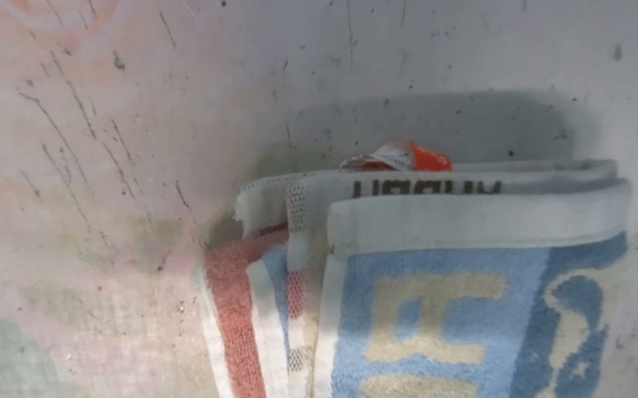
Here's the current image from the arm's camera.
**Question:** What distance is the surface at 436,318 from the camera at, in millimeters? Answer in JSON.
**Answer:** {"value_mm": 113}

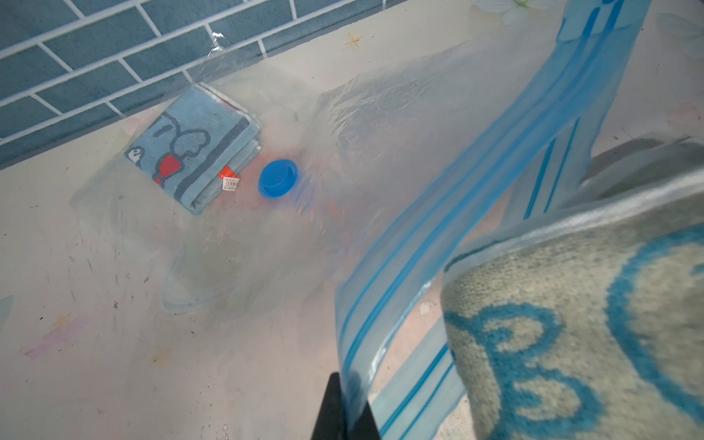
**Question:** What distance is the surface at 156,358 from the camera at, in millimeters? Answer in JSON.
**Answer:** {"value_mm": 264}

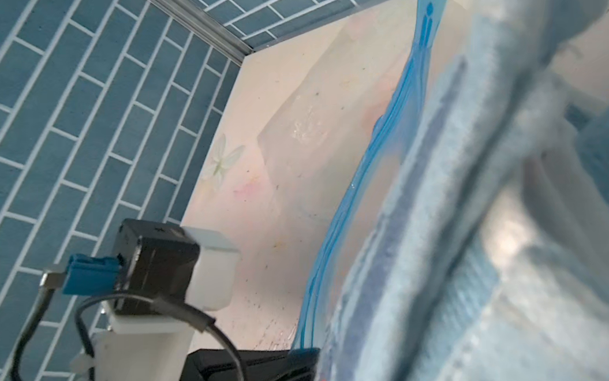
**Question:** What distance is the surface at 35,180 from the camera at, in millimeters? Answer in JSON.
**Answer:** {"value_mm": 641}

